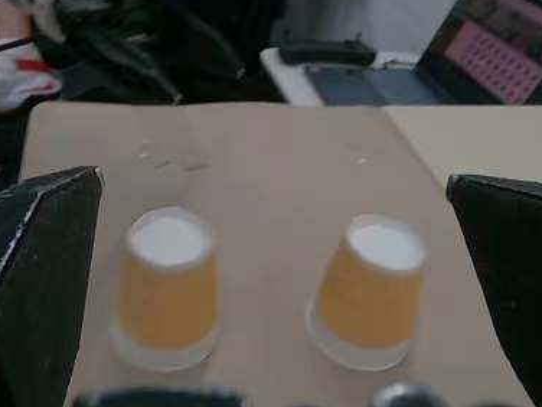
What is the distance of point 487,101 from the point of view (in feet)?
3.184

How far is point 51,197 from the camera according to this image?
0.077 m

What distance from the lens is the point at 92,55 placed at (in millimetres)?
350

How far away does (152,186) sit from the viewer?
1.632ft

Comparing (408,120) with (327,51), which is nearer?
(408,120)

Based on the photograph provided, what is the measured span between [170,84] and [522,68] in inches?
29.44

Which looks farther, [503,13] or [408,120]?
[503,13]

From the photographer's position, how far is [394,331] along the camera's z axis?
38.3cm

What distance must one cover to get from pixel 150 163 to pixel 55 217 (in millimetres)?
462

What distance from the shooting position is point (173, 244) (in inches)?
12.98

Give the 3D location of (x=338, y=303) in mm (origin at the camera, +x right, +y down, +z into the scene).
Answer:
(44, 64, 383)

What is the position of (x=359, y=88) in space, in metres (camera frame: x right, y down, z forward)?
(0.163, -0.212, 1.044)

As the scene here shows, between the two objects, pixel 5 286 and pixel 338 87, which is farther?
pixel 338 87

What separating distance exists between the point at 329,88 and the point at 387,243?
2.289 ft

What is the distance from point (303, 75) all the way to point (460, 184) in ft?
3.230

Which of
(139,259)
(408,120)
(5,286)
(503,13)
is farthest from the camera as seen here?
(503,13)

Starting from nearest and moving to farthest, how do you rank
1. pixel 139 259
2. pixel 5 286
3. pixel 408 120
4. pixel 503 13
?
pixel 5 286, pixel 139 259, pixel 408 120, pixel 503 13

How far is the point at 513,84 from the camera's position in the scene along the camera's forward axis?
0.937 m

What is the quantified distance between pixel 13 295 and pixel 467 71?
3.489 feet

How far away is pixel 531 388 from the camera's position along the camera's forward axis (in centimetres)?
8.4

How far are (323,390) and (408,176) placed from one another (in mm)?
281

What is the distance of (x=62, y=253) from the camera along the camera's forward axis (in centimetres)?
7.8

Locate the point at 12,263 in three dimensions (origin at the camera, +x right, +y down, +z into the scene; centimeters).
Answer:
(-2.9, 0.7, 6.4)
